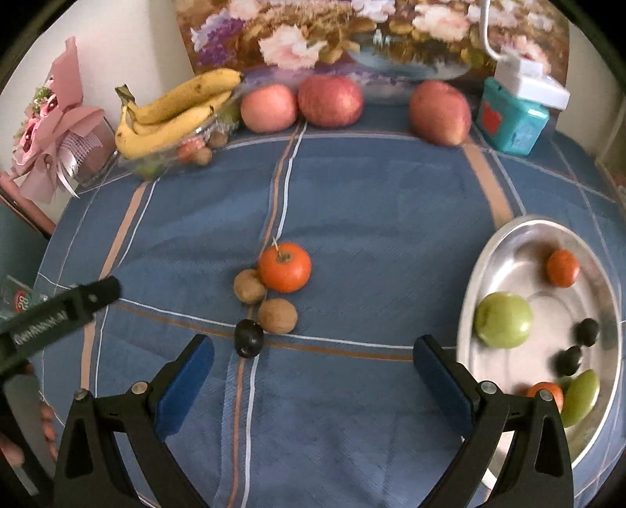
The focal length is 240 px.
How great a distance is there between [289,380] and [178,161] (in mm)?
292

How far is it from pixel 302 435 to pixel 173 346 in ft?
0.409

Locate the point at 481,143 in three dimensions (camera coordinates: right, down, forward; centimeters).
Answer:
(21.3, -15.6, 21.4)

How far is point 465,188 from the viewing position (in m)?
0.184

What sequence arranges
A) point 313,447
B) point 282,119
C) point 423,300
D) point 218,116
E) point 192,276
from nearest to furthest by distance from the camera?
1. point 313,447
2. point 423,300
3. point 192,276
4. point 218,116
5. point 282,119

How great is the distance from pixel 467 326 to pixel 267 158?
0.242 metres

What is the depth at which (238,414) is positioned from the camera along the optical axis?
14.3 centimetres

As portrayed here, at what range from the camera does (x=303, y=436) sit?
5.20 inches

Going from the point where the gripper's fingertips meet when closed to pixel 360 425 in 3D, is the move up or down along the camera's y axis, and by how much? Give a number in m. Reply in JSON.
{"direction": "down", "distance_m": 0.067}

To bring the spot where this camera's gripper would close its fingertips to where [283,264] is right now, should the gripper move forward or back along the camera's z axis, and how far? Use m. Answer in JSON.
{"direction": "forward", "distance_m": 0.028}

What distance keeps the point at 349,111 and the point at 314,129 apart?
0.049m

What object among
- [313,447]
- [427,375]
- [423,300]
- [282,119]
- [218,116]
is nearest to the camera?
[427,375]

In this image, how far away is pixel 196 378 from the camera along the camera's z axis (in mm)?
84

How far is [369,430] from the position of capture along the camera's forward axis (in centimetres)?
12.8

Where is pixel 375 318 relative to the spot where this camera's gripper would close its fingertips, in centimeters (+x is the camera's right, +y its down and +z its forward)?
(4.2, -0.2, 3.0)

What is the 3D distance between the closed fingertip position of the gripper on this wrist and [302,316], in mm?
40

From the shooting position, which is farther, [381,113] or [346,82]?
[381,113]

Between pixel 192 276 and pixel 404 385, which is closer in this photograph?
pixel 404 385

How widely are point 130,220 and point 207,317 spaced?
0.205 meters

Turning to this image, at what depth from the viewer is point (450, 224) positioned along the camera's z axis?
0.172m

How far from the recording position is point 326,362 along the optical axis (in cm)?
15.2

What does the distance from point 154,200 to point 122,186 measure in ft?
0.448

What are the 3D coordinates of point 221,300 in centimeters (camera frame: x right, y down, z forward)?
(-7.2, 2.6, 18.1)

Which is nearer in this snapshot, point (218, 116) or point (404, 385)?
point (404, 385)

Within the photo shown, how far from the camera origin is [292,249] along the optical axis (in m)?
0.163

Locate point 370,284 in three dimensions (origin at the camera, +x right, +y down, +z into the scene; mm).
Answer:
(42, 12, 169)

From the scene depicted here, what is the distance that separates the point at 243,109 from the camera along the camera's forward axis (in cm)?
23.7
